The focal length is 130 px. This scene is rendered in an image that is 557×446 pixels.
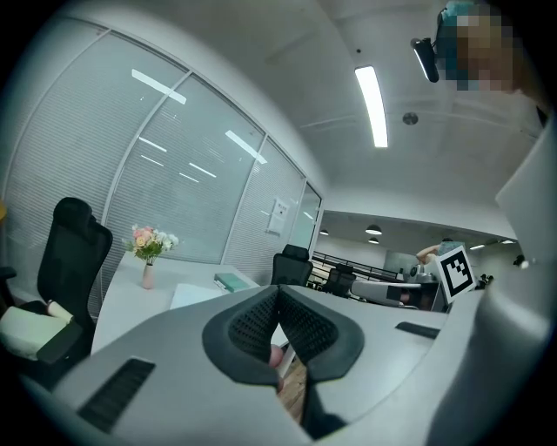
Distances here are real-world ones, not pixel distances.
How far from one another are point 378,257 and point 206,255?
7.374m

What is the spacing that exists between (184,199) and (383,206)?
3525 mm

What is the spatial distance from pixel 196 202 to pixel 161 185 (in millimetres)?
333

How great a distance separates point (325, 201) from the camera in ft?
10.769

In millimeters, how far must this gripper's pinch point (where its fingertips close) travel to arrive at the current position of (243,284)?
985

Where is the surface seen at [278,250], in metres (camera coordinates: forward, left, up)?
(2.120, -0.017, -0.472)

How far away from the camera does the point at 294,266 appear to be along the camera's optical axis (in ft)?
5.554

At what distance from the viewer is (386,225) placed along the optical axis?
4.622 metres

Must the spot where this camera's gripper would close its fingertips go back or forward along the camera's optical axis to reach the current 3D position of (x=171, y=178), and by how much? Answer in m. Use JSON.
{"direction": "forward", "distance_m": 0.785}

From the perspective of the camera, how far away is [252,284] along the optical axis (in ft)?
3.621

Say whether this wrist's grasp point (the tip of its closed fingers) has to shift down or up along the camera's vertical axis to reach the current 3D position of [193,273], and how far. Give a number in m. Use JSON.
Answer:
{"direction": "down", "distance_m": 0.354}

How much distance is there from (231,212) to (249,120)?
1.119 metres

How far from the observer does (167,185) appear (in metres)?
0.879

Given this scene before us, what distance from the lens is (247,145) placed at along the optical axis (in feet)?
4.587

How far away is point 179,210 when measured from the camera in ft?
3.245

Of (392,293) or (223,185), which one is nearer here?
(392,293)

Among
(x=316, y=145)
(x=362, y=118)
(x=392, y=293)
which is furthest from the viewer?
(x=316, y=145)

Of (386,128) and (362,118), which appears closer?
(386,128)

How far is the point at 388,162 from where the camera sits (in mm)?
2368

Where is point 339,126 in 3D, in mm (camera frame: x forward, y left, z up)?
(2053, -1173, 1796)

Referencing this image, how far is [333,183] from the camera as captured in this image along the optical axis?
3.338 meters

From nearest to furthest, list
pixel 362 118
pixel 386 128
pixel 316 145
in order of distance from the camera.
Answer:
pixel 386 128 < pixel 362 118 < pixel 316 145

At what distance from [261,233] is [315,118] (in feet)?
7.741

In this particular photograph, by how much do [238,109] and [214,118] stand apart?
338mm

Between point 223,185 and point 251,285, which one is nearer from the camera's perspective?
point 251,285

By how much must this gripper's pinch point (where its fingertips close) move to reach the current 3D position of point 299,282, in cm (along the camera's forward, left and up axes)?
(151.1, -27.8, -74.6)

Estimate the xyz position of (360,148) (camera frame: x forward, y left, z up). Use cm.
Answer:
(240.3, -181.4, 160.0)
